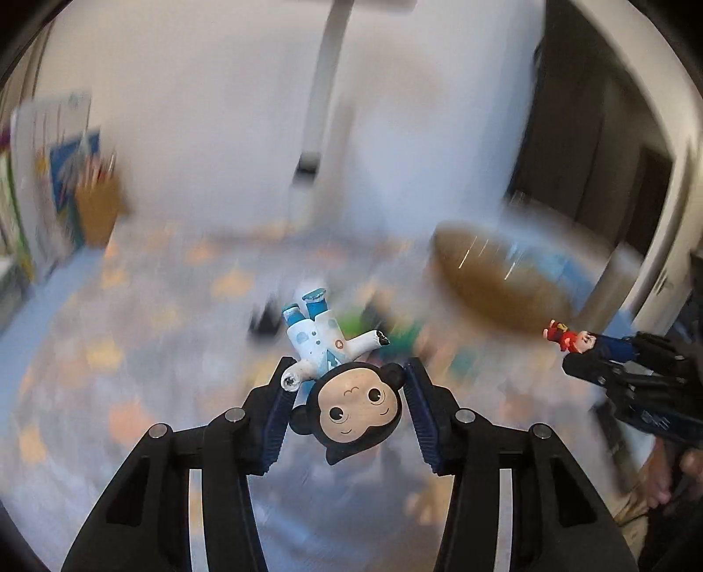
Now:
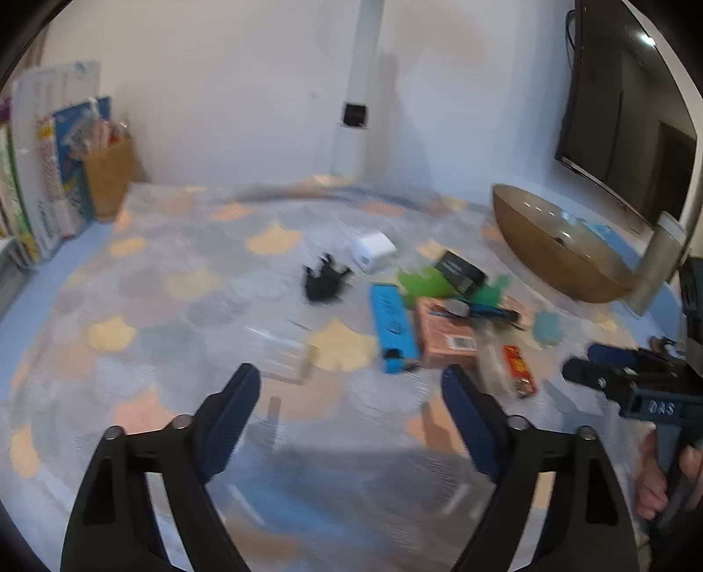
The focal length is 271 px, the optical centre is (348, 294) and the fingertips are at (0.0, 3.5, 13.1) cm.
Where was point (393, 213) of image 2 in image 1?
[337, 259]
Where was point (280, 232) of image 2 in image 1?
[238, 274]
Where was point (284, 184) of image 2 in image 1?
[244, 232]
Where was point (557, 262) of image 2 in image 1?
[498, 298]
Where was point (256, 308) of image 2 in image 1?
[215, 342]
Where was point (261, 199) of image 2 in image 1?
[225, 243]
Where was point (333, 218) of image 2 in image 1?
[282, 264]
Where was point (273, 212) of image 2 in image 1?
[234, 257]
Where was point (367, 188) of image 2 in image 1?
[317, 234]
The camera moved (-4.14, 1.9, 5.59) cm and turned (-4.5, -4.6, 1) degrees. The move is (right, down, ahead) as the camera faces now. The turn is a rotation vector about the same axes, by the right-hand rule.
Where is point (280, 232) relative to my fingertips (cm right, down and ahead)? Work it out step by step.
Match in image 1: (238, 274)
Lens distortion: too large to triangulate
Depth by eye ≈ 27.9 cm
Right of the camera ≈ -7.2 cm
Down from the camera ≈ -6.7 cm
Offset = (right, down, depth) - fingertips = (-7.2, -6.7, 27.9) - (0.0, 3.5, 13.1) = (-7.2, -10.2, 14.8) cm
Between the fingers? no
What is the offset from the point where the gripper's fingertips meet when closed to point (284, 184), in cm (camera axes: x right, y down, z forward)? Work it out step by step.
Match in image 1: (244, 232)
Lens distortion: too large to triangulate
Depth by eye ≈ 31.7 cm
Right of the camera ≈ -8.1 cm
Down from the camera ≈ -13.9 cm
Offset = (right, down, depth) - fingertips = (-8.1, -13.9, 31.7) - (0.0, 3.5, 13.1) = (-8.1, -17.4, 18.6) cm
Between the fingers? no
